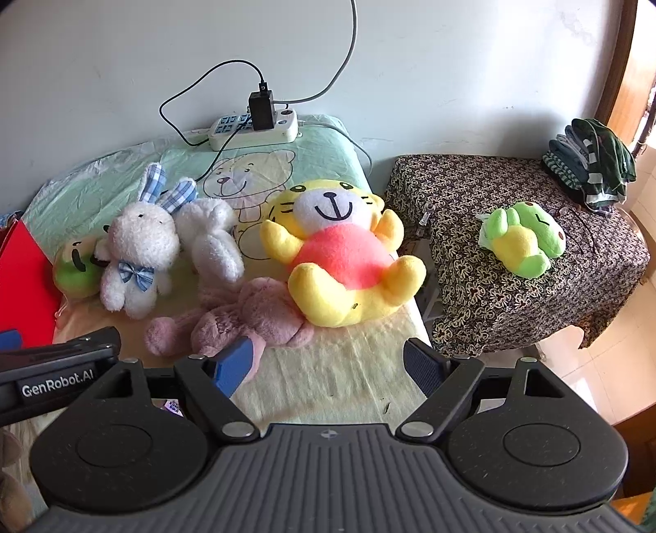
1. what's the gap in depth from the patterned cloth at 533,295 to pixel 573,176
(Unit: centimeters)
Close to 17.9 cm.
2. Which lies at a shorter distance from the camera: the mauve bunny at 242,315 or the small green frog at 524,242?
The closer one is the mauve bunny.
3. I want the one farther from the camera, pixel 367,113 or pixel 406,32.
Pixel 367,113 is more distant.
